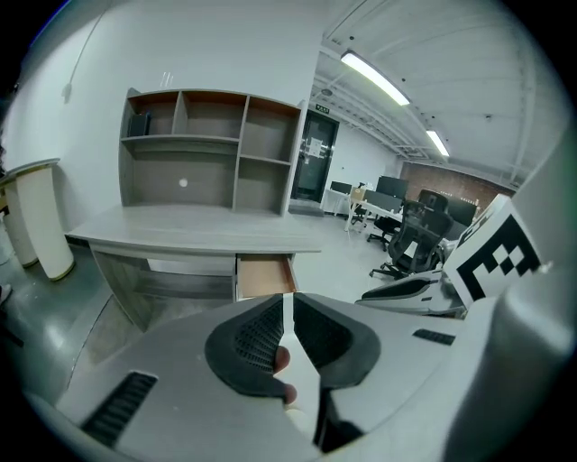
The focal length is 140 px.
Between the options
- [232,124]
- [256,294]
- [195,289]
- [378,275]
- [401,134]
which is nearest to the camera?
[256,294]

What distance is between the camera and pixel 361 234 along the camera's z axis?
2941 mm

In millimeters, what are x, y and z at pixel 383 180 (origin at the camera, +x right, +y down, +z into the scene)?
(1736, -897, 2102)

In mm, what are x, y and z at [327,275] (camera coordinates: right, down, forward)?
(430, 500, 1398)

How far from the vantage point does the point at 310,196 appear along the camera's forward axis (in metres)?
3.835

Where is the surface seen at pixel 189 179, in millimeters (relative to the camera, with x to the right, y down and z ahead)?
(-515, -265, 605)

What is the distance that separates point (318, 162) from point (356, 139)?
1.384 metres

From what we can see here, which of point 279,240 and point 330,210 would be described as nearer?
point 279,240

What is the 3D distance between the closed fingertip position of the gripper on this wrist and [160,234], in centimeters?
46.9

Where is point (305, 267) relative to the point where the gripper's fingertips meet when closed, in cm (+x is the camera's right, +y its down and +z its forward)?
(18.3, 36.8, 135.7)

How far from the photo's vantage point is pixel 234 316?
0.230 ft

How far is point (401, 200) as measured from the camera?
1743 millimetres

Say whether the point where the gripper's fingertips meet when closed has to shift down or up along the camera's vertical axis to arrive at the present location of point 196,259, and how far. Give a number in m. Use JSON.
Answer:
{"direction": "down", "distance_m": 0.041}

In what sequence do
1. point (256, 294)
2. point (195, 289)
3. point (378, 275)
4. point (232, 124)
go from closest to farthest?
point (256, 294), point (232, 124), point (195, 289), point (378, 275)

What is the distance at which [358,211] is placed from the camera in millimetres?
3290

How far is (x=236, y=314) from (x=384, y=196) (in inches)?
103.95

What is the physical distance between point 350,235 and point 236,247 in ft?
9.096

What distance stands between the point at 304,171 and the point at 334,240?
83.44 inches

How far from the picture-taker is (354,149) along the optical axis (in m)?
3.387

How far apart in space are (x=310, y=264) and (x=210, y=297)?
1123 millimetres

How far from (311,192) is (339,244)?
205.2cm

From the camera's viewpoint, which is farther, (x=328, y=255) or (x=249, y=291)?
(x=328, y=255)

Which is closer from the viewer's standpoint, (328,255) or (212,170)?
(212,170)

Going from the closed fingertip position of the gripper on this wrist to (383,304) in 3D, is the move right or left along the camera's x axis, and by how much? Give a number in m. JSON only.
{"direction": "right", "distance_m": 0.089}

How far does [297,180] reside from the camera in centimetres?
352.6

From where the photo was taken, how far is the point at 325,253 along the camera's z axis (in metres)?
1.839

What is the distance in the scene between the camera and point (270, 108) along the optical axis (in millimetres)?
535
